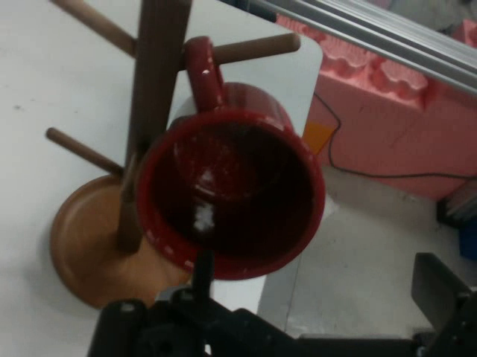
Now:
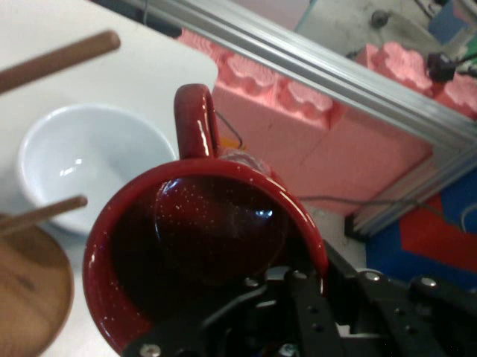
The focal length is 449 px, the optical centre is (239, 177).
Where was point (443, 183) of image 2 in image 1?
out of view
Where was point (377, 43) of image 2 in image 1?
[468, 21]
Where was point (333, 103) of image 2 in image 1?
[428, 81]
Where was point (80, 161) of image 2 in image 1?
hidden
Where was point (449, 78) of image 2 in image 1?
out of view
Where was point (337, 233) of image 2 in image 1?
[429, 217]
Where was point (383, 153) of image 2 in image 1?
out of view
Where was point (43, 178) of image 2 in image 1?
hidden
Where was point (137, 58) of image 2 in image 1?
hidden
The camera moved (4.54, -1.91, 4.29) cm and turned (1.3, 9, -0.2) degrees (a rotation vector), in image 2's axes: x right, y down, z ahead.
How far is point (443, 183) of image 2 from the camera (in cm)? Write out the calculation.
In image 1: out of view, so can't triangulate
Depth ≈ 107.5 cm
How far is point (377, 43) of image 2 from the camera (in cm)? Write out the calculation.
In image 1: (468, 21)
Lens distortion: small
With the camera's turn undone = (468, 21) rotated by (-1.3, -9, 0.2) degrees = (384, 42)
Parallax in x = 384 − 377 = 7 px, too small to triangulate
Depth ≈ 202.7 cm
